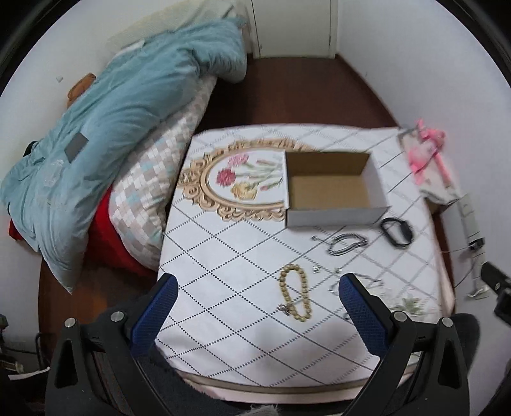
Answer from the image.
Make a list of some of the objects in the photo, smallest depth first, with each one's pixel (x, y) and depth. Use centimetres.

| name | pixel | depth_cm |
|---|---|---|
| black wristband | [406, 230] | 30.2 |
| silver chain bracelet | [363, 241] | 31.5 |
| open cardboard box | [335, 188] | 36.3 |

